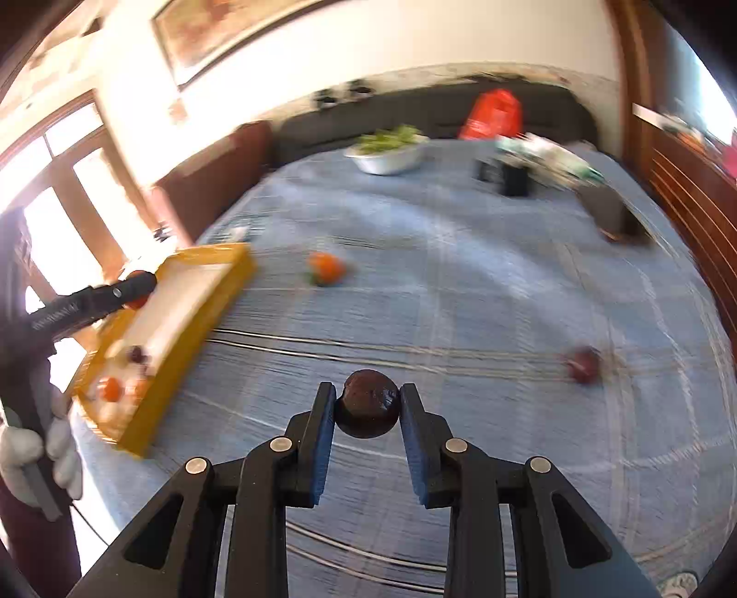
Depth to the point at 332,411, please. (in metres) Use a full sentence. The point at 332,411 has a depth from the camera of 0.105 metres.
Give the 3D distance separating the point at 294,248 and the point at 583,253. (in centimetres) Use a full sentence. Taking depth into account, the point at 294,248 and the point at 583,253 are 36.9 centimetres apart.
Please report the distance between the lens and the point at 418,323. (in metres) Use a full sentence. The distance between the lens and the point at 418,323 is 0.243 metres.
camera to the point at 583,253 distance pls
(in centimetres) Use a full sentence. From the lens, the point at 583,253 is about 23.3 centimetres away.
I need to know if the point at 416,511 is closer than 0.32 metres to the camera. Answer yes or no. yes
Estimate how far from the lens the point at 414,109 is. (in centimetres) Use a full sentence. Measured from the camera, the point at 414,109 is 113.1 centimetres away.
